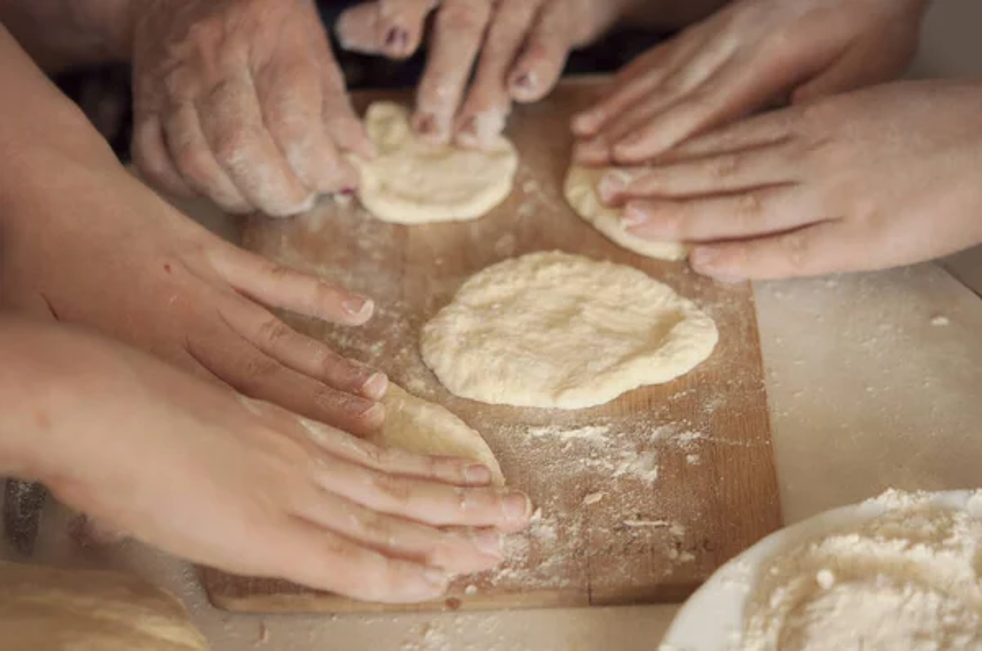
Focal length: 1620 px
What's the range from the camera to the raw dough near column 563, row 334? Somewhere near 65.5 centimeters.
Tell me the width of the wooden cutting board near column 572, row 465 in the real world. Looks like 20.5 centimeters.
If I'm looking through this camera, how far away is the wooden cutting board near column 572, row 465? The depth is 61.4 centimeters.
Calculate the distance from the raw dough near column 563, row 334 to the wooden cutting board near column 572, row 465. About 6.4 centimeters apart.
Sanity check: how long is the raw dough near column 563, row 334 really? I'd put the raw dough near column 563, row 334 at 11.8 centimeters.
